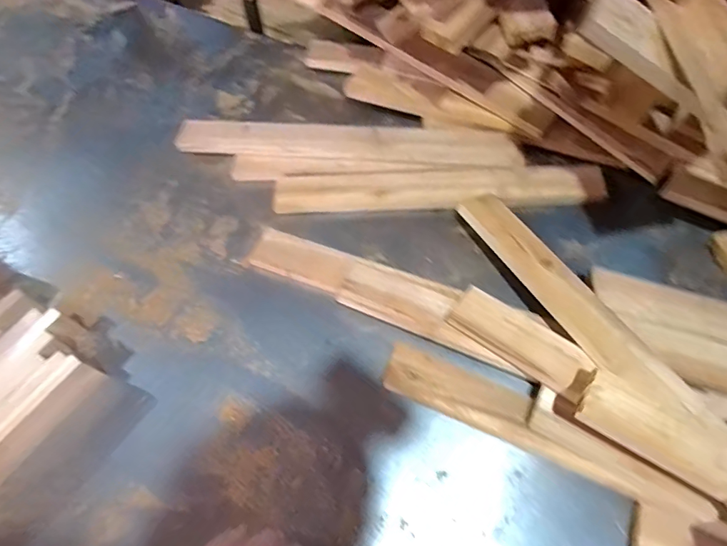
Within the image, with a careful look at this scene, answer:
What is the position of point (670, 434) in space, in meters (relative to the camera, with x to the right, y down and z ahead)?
(0.292, 0.153, 0.422)

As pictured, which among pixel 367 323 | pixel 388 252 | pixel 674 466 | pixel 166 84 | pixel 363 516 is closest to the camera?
pixel 674 466

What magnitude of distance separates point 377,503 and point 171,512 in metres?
0.239

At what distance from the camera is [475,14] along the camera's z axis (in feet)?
1.977

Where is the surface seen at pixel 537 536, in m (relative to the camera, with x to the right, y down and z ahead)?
(0.193, 0.292, 0.491)

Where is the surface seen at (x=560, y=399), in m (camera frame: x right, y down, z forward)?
(0.225, 0.145, 0.506)

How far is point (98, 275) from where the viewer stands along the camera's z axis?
0.662 metres

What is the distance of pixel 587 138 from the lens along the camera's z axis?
697 millimetres

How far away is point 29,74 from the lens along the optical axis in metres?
0.890

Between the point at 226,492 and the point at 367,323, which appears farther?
the point at 367,323

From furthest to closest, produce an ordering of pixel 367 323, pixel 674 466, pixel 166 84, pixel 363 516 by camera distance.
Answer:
pixel 166 84 > pixel 367 323 > pixel 363 516 > pixel 674 466

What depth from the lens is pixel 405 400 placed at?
21.61 inches

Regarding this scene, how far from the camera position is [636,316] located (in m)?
0.553

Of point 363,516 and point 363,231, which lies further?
point 363,231

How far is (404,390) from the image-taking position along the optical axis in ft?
1.777

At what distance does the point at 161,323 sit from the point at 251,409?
0.183 m

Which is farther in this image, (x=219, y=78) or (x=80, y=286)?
(x=219, y=78)

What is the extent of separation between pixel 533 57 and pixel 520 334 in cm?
45.5

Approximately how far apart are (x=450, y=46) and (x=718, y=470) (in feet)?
1.843

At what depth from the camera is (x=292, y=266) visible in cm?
64.4

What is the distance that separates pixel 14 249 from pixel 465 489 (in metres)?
0.765

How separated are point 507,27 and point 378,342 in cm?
47.0

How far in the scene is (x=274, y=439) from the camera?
1.782 ft
